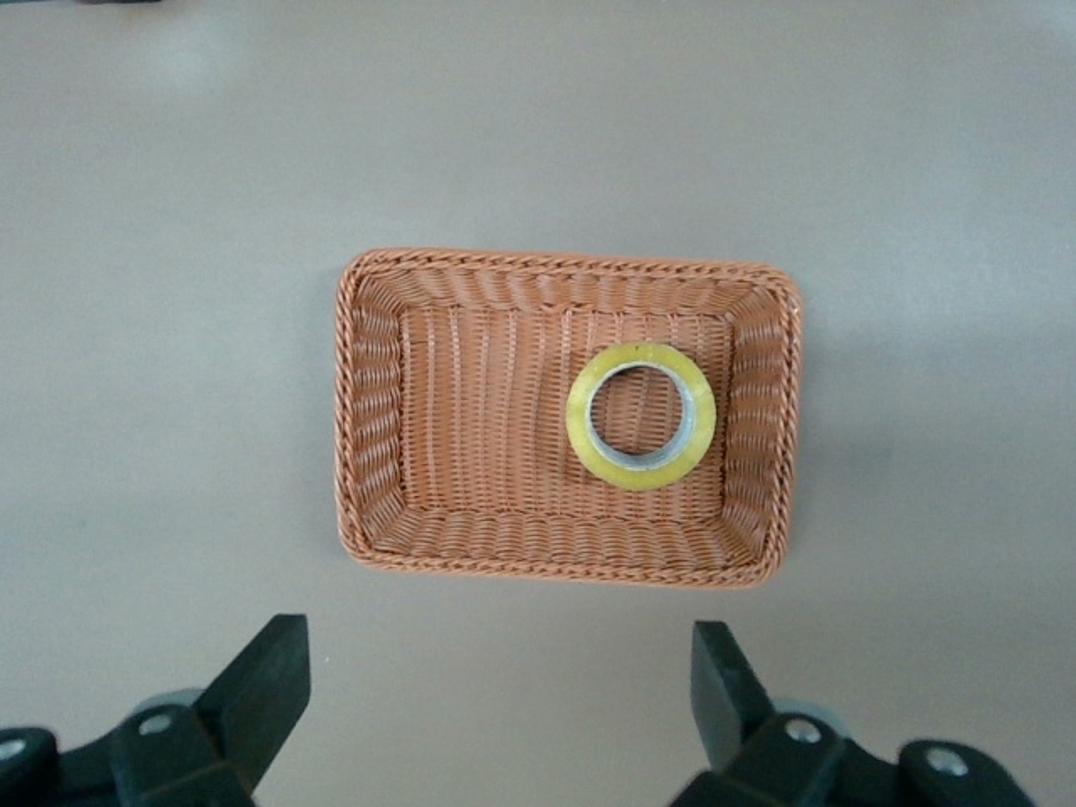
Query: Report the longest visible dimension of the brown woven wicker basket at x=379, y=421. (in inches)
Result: about 13.5 inches
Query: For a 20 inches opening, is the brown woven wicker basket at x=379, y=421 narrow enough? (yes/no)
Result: yes
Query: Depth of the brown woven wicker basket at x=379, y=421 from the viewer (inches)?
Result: about 20.6 inches
